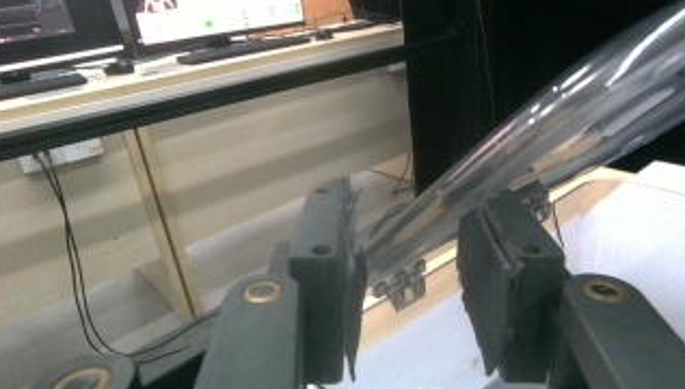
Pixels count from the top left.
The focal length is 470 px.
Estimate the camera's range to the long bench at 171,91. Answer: 0.97 meters
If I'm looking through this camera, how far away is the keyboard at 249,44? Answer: 1.59 meters
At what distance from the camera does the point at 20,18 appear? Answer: 1.30 meters
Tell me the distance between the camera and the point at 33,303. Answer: 1.18 meters
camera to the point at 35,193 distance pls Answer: 1.12 meters
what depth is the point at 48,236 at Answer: 1.16 meters
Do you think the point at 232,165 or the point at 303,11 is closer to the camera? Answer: the point at 232,165
